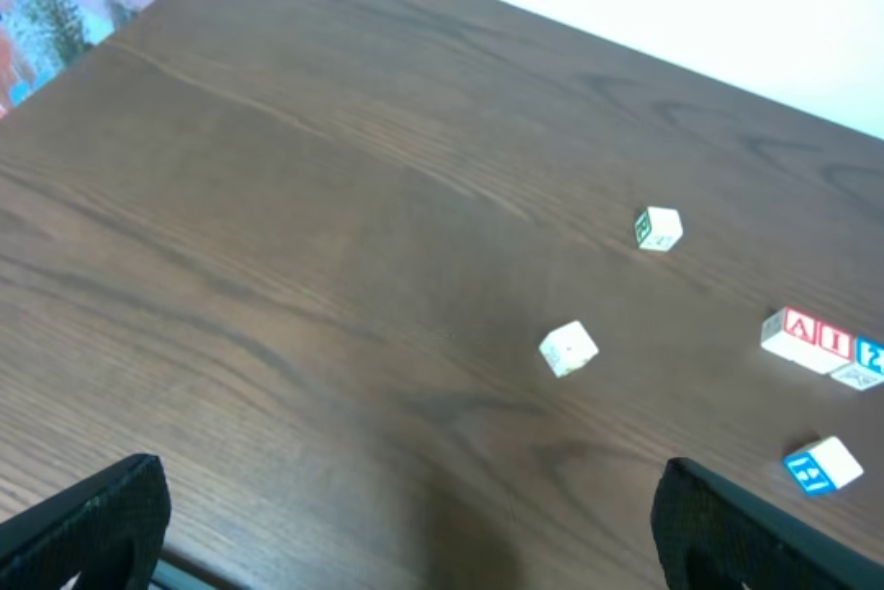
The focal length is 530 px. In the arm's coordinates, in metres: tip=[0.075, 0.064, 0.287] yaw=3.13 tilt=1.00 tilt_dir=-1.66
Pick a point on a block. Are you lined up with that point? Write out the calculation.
Block: at (822, 466)
Going straight down, the gripper lands at: (348, 575)
Offset right in the image ≈ 0.349 m
Offset up in the image ≈ 0.075 m
Image right, in the arm's axes = (cos(yaw), sin(yaw)) = (cos(3.13), sin(3.13)) = (-1.000, 0.012)
Image up, in the arm's axes = (-sin(yaw), cos(yaw)) = (-0.012, -1.000)
Move = offset right × image right + offset up × image up = 0.349 × (-1.000, 0.012) + 0.075 × (-0.012, -1.000) = (-0.350, -0.071) m
Target = tip + move = (0.075, 0.064) + (-0.350, -0.071) = (-0.275, -0.007) m
Length of the move = √((-0.350)² + (-0.071)²) = 0.357 m
Lined up (within 0.02 m)? 0.357 ≥ 0.02, so no
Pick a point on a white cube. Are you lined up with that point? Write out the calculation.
White cube: at (568, 349)
Going straight down, the gripper lands at: (348, 575)
Offset right in the image ≈ 0.164 m
Offset up in the image ≈ 0.161 m
Image right, in the arm's axes = (cos(yaw), sin(yaw)) = (cos(3.13), sin(3.13)) = (-1.000, 0.012)
Image up, in the arm's axes = (-sin(yaw), cos(yaw)) = (-0.012, -1.000)
Move = offset right × image right + offset up × image up = 0.164 × (-1.000, 0.012) + 0.161 × (-0.012, -1.000) = (-0.166, -0.159) m
Target = tip + move = (0.075, 0.064) + (-0.166, -0.159) = (-0.091, -0.095) m
Length of the move = √((-0.166)² + (-0.159)²) = 0.230 m
Lined up (within 0.02 m)? 0.230 ≥ 0.02, so no
